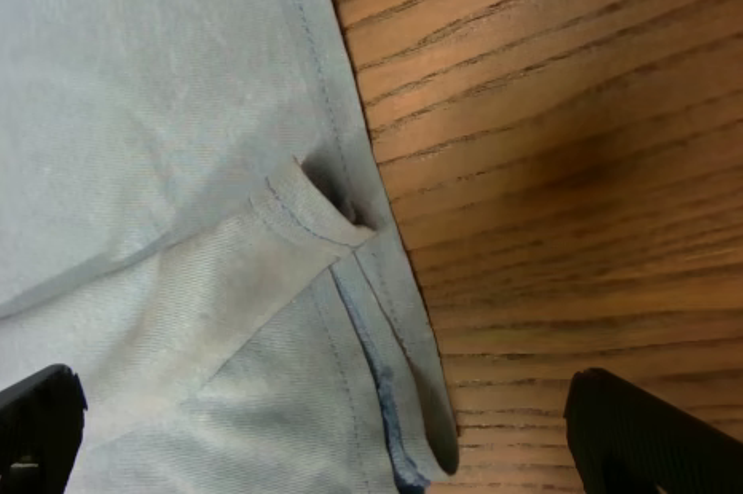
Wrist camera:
Q: lateral delta fingertips to the cloth at (85, 70)
Roughly is fine.
A: 82 millimetres left.
Q: What's the tool-frame vertical offset between the gripper's line and the cloth at (85, 70)? Roughly is fine.
A: 40 millimetres up.
Q: The cloth at (85, 70): still ahead of the fingertips after they advance 50 millimetres in the direction they face?
A: Yes.
